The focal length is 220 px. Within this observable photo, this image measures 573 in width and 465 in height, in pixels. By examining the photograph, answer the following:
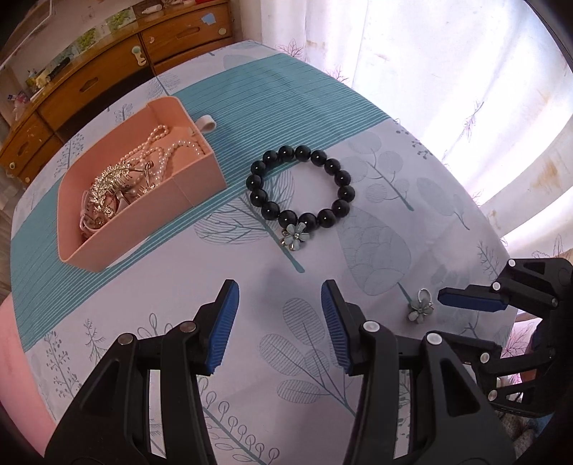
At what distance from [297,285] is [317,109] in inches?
7.88

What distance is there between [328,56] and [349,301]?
1.643 ft

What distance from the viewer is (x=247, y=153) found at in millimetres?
210

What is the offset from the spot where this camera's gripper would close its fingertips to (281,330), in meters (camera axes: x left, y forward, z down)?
(0.000, 0.017, 0.042)

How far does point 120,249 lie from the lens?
0.532 ft

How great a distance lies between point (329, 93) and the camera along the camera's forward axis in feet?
0.827

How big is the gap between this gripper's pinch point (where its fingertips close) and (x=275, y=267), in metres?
0.036

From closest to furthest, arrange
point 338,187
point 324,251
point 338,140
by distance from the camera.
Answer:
point 324,251
point 338,187
point 338,140

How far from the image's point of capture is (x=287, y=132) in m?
0.221

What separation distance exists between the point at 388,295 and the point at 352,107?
0.731 feet

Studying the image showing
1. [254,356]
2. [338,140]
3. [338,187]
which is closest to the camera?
[254,356]

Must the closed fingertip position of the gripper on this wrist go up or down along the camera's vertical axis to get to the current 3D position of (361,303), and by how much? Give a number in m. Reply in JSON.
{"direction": "down", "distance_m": 0.026}

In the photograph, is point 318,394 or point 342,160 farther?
point 342,160

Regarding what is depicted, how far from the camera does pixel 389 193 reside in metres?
0.191

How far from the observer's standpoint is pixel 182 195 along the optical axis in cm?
16.6

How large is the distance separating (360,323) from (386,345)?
1.7 cm

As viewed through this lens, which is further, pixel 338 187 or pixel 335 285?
pixel 338 187

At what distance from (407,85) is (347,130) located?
0.591 feet

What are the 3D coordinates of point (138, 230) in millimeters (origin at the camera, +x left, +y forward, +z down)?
(123, 162, 5)

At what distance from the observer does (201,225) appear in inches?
7.10

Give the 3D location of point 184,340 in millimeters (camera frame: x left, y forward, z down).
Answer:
(35, 67, 42)

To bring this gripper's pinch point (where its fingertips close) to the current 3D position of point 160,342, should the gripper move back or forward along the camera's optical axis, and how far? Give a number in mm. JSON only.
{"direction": "back", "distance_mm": 60}

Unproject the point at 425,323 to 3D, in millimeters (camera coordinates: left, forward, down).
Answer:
(-122, 143, 84)

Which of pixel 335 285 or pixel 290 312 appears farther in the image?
pixel 290 312

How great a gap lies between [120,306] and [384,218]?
253 mm

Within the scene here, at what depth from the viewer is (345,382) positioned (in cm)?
12.9

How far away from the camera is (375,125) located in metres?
0.229
